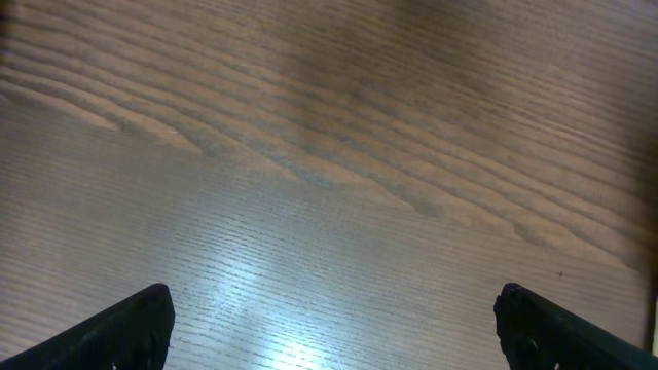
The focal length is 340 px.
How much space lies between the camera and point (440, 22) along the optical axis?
0.243 m

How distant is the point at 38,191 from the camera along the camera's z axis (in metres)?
0.235

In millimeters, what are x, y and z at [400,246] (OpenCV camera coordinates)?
(53, 46, 255)

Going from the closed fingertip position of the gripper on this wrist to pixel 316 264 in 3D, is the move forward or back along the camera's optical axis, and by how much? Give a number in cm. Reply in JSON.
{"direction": "forward", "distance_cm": 15.6}

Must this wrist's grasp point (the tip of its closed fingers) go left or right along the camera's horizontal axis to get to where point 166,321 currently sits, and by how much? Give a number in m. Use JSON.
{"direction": "left", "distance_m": 0.046}

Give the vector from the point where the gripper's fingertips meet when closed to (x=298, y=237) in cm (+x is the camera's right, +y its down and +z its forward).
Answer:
(-2.3, 0.5, 15.4)

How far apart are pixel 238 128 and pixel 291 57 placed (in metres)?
0.064

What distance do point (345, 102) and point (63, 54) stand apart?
0.656 ft

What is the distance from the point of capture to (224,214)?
0.802 feet

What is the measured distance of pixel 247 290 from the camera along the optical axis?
0.820ft

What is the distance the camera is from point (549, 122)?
0.834 feet

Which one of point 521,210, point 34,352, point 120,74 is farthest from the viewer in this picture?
point 521,210

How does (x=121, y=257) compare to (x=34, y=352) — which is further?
(x=121, y=257)

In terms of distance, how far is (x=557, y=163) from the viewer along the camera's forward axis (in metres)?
0.257

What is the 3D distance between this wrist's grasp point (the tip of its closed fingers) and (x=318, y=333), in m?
0.180

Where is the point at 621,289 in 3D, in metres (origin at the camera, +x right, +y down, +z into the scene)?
(0.236, 0.084, 0.269)

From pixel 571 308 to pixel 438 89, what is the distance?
207mm

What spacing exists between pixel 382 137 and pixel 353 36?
7.6 centimetres

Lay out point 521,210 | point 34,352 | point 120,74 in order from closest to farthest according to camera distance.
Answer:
1. point 34,352
2. point 120,74
3. point 521,210

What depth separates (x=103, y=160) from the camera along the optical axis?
0.236 m

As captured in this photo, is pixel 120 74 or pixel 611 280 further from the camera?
pixel 611 280

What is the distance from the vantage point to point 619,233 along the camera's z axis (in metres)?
0.265

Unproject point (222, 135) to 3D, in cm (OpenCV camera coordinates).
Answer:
(-7.8, -3.6, 24.0)

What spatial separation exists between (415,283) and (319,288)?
0.075 meters

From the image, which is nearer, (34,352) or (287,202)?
(34,352)

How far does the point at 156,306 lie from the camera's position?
8.8cm

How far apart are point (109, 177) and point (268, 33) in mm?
154
